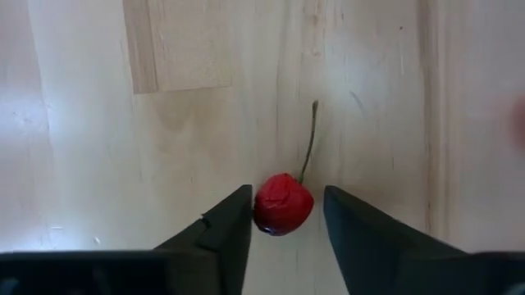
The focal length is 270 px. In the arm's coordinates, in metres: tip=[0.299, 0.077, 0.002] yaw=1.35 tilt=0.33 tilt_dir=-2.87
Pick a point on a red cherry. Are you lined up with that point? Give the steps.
Red cherry: pixel (283, 206)
Going straight down, the gripper lands at: (289, 196)
Error right in the picture ~ -0.002 m
Error up in the picture ~ -0.001 m
Picture right, in the arm's axes = (cos(yaw), sin(yaw)) = (cos(1.35), sin(1.35)) = (0.219, 0.976)
Picture up, in the arm's axes = (-sin(yaw), cos(yaw)) = (-0.976, 0.219)
Move = error right * picture right + error up * picture up = -0.002 * (0.219, 0.976) + (-0.001) * (-0.976, 0.219) = (0.001, -0.002) m
Target = tip + move = (0.299, 0.077) + (0.001, -0.002) = (0.300, 0.075) m
Length of the move = sqrt(0.001**2 + (-0.002)**2) = 0.002 m
Lined up (within 0.02 m)? 0.002 < 0.02, so yes
